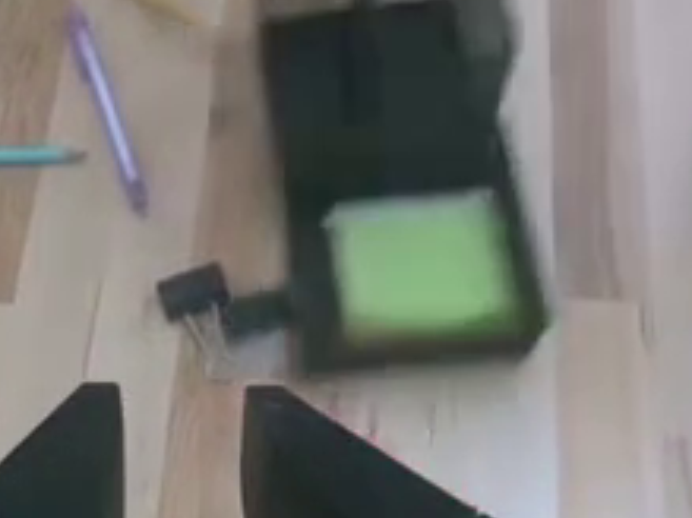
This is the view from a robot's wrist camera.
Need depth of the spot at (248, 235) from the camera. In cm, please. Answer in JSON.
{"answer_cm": 53.1}

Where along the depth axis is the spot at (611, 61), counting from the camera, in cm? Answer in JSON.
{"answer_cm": 58.8}

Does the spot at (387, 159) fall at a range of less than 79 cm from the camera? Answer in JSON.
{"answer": true}

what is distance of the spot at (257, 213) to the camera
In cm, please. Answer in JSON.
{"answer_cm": 53.6}

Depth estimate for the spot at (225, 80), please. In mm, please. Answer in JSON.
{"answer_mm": 567}

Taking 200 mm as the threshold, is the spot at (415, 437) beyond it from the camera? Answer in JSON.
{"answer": true}

